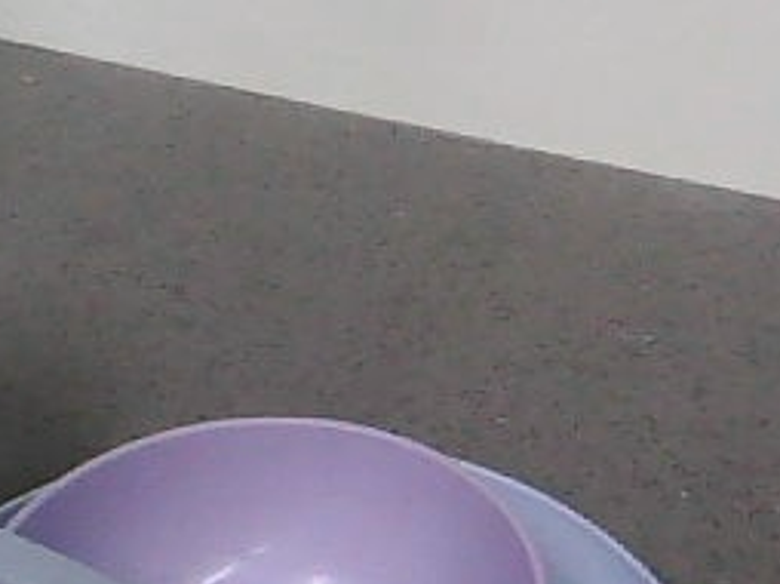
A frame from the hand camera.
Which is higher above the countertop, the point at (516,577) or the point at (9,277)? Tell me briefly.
Of the point at (516,577) and the point at (9,277), the point at (516,577) is higher.
